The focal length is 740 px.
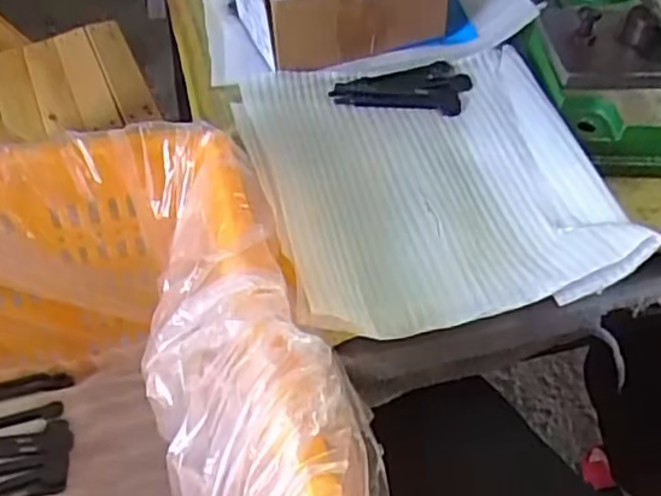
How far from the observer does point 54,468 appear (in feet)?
1.73

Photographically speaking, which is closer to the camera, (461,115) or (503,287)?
(503,287)

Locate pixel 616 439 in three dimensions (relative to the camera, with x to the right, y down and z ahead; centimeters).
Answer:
(24.9, 16.7, 65.0)

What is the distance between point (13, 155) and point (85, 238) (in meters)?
0.08

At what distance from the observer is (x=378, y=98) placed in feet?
1.88

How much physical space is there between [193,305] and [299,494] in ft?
0.43

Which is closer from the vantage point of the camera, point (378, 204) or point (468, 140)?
point (378, 204)

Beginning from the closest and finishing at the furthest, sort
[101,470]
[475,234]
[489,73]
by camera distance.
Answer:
[475,234] < [101,470] < [489,73]

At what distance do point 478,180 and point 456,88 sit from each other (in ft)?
0.33

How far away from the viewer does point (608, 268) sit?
0.42 meters

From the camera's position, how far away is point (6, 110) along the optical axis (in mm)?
971

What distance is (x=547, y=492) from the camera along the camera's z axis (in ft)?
1.67

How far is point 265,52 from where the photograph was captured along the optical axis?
1.958ft

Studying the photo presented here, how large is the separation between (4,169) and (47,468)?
0.22 metres

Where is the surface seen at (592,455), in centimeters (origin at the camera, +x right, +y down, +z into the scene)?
(32.3, 25.5, 91.8)

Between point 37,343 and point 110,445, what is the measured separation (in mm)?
106

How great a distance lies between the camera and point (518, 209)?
1.603ft

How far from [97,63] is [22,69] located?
9.9cm

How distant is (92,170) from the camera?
47.9 cm

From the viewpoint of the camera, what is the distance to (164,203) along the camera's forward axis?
1.642ft

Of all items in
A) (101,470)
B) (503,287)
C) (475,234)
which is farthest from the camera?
(101,470)

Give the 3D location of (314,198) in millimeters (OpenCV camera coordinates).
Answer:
(-11, -32, 485)
